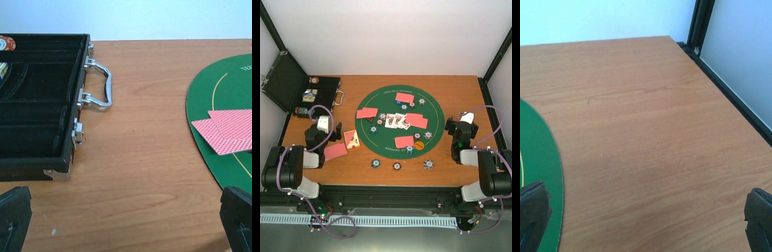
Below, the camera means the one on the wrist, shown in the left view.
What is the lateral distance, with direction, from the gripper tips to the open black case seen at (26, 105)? Estimate: 11 centimeters to the left.
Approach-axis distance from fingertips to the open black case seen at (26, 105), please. 15 centimeters along the approach axis.
